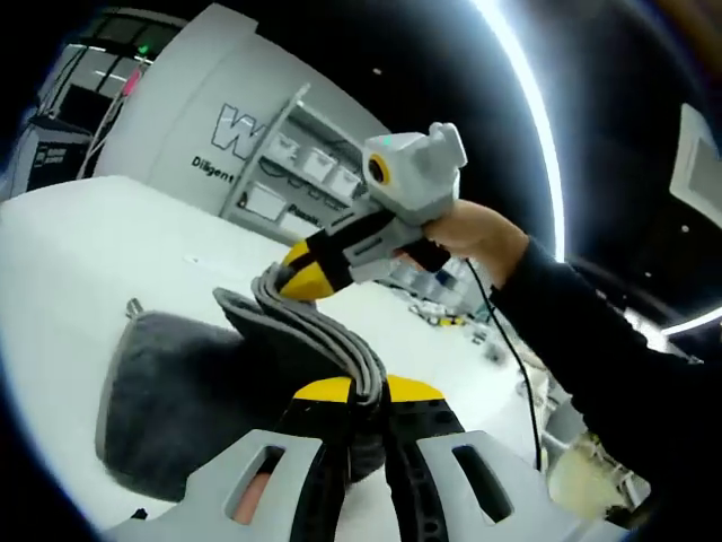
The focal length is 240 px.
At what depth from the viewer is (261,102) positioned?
74.17 inches

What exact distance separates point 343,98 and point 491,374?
3058mm

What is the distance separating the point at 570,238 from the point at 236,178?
5038 mm

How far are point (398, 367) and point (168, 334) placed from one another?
15.63 inches

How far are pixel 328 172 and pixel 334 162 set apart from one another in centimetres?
13.5

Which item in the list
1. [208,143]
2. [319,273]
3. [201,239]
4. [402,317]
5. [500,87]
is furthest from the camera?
[208,143]

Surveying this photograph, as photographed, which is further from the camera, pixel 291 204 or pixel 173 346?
pixel 291 204

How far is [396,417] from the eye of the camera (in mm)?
78

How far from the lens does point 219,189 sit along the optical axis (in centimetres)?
203.3

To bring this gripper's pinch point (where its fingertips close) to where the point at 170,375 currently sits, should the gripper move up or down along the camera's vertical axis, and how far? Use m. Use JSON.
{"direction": "down", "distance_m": 0.039}

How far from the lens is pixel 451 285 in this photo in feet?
14.534

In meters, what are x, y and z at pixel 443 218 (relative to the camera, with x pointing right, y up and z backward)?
(0.073, 0.049, -0.212)

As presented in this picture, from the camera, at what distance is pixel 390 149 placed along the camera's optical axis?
16.8cm

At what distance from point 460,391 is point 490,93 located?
8.408 feet

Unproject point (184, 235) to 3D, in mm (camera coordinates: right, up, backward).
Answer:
(-441, 86, -459)

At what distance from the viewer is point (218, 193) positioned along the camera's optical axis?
80.48 inches

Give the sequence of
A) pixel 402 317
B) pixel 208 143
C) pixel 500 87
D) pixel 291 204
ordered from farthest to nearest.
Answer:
pixel 291 204 > pixel 208 143 > pixel 500 87 > pixel 402 317

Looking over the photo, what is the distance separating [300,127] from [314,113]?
51.7 centimetres

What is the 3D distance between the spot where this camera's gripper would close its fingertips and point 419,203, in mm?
133

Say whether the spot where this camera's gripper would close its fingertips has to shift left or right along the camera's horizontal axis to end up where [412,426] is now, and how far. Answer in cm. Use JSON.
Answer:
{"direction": "right", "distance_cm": 1.9}

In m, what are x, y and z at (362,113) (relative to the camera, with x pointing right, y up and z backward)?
(-0.033, 2.007, -2.600)

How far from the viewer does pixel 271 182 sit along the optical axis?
2.313 m

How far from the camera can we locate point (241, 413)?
156 mm

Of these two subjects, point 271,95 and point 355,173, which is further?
point 355,173

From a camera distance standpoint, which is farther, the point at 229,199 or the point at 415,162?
the point at 229,199

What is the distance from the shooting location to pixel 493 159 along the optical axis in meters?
2.647

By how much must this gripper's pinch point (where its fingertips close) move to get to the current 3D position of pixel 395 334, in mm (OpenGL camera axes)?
(87, -129, -528)
